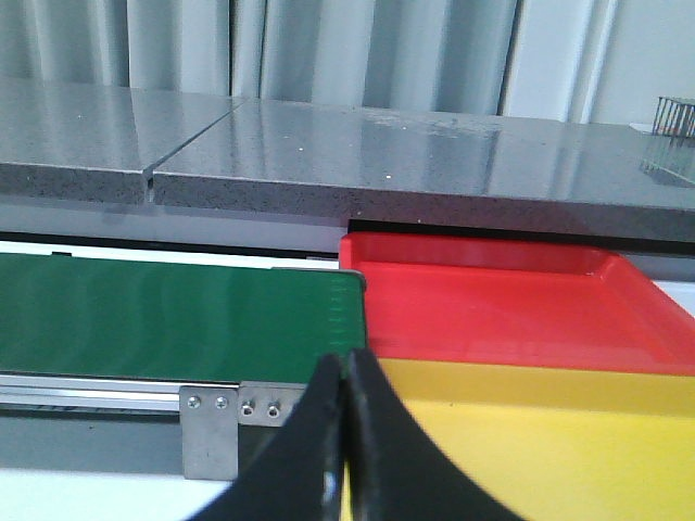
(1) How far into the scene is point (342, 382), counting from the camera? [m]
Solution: Point (342, 382) sits 0.097 meters from the camera.
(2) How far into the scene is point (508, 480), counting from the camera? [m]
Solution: Point (508, 480) sits 0.341 meters from the camera.
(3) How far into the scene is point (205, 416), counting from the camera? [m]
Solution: Point (205, 416) sits 0.309 meters from the camera.
